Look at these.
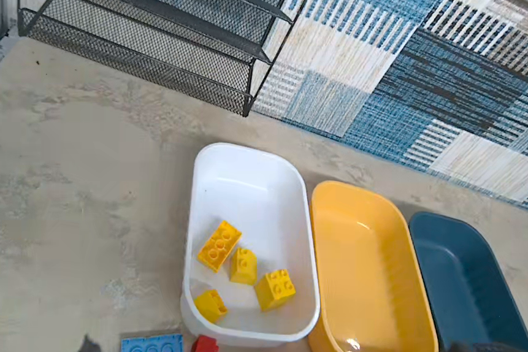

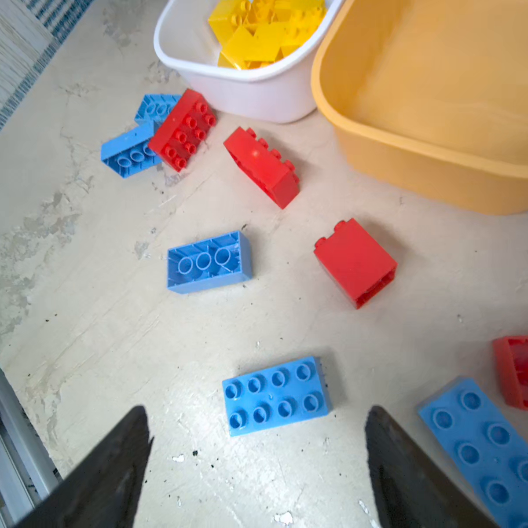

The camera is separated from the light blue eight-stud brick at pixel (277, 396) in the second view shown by nineteen centimetres.
